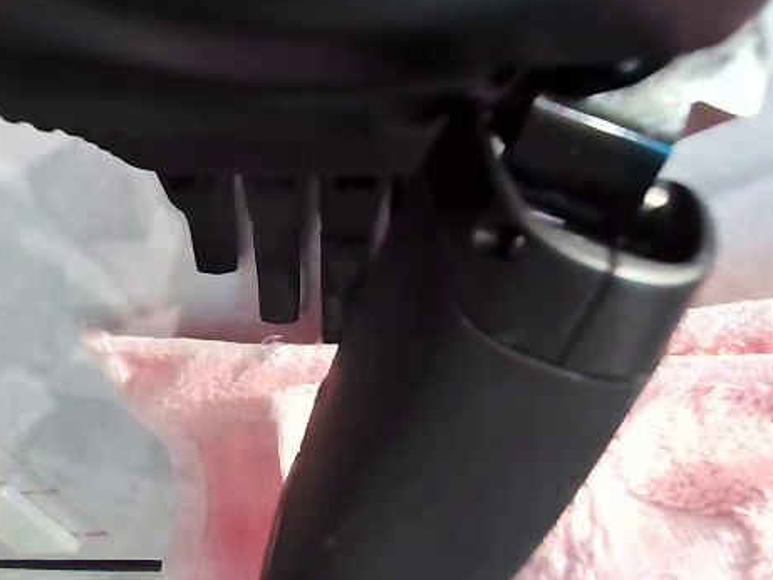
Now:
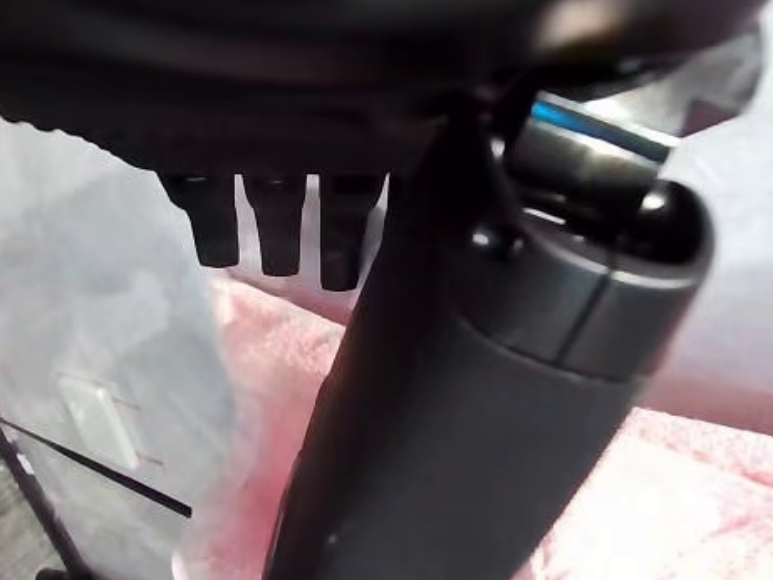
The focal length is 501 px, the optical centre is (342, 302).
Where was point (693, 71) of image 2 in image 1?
on the gripper
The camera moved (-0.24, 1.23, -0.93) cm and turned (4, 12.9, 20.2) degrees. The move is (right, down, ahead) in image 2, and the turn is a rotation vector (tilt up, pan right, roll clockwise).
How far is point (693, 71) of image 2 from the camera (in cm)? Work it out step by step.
In image 1: it moves with the camera, so can't triangulate
Estimated depth ≈ 5.2 cm
